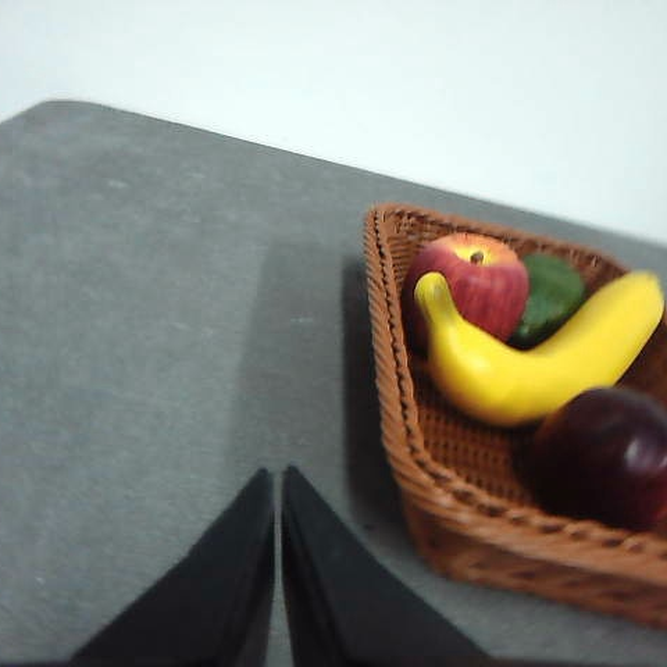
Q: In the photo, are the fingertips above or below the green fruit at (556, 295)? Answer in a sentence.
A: The fingertips appear below the green fruit at (556, 295) in the photo.
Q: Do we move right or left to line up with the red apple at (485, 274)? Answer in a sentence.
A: The answer is right.
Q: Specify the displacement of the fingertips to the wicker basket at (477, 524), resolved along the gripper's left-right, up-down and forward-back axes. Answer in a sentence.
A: The wicker basket is 6.6 cm right, 6.3 cm down and 7.2 cm forward.
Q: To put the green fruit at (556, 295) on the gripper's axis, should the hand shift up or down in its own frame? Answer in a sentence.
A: In the end effector's frame, the vertical direction toward the green fruit at (556, 295) is down.
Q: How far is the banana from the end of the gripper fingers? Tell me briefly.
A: My estimate: 21.5 cm.
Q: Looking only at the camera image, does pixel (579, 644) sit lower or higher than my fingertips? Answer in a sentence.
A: Pixel (579, 644) is lower in the camera image.
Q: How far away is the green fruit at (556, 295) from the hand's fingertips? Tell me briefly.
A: My estimate: 32.0 cm.
